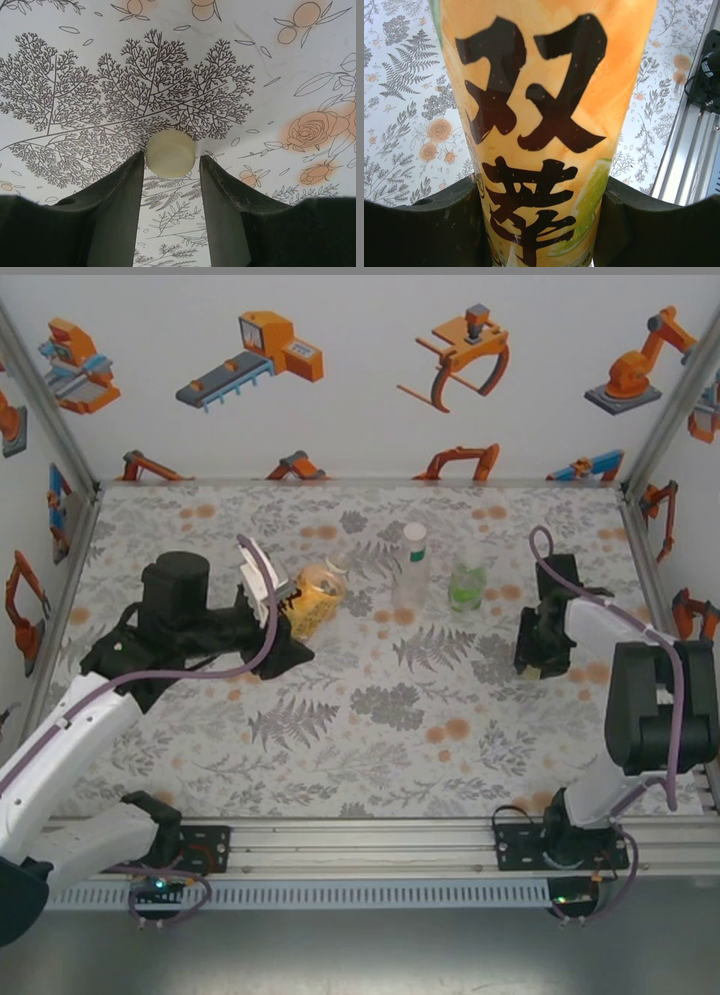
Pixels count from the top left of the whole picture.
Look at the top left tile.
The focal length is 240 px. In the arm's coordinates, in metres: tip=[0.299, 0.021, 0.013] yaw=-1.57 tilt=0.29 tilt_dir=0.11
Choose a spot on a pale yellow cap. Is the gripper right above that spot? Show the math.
Pale yellow cap: pixel (170, 154)
Spot straight below the gripper: (171, 158)
Error right in the image ≈ 0.000 m
Error up in the image ≈ 0.009 m
Image right, in the arm's axes = (cos(yaw), sin(yaw)) = (cos(-1.57), sin(-1.57)) = (0.001, -1.000)
Image up, in the arm's axes = (-sin(yaw), cos(yaw)) = (1.000, 0.001)
Move = error right × image right + error up × image up = 0.000 × (0.001, -1.000) + 0.009 × (1.000, 0.001) = (0.009, 0.000) m
Goal = tip + move = (0.299, 0.021) + (0.009, 0.000) = (0.308, 0.021) m
Distance to move = √(0.009² + 0.000²) = 0.009 m
Lined up (within 0.02 m)? 0.009 < 0.02, so yes
